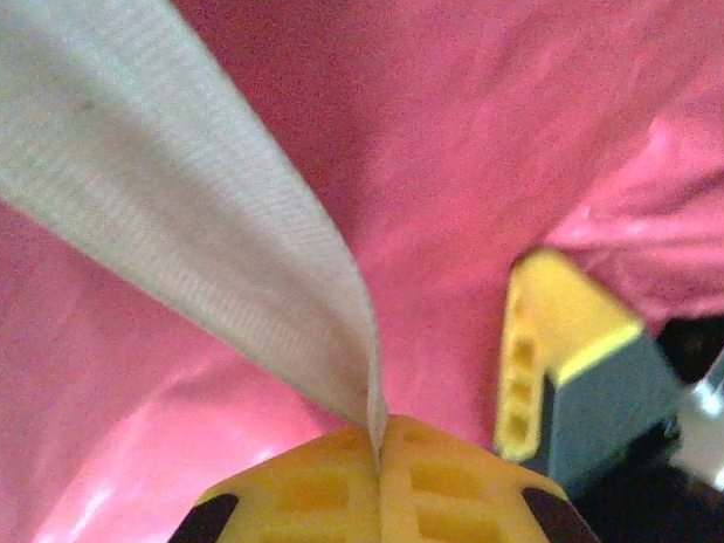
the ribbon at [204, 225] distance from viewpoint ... 92 mm
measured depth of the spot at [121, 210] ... 83 mm
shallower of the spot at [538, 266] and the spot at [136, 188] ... the spot at [136, 188]
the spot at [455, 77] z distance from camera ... 95 mm
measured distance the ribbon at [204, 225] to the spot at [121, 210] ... 15 mm
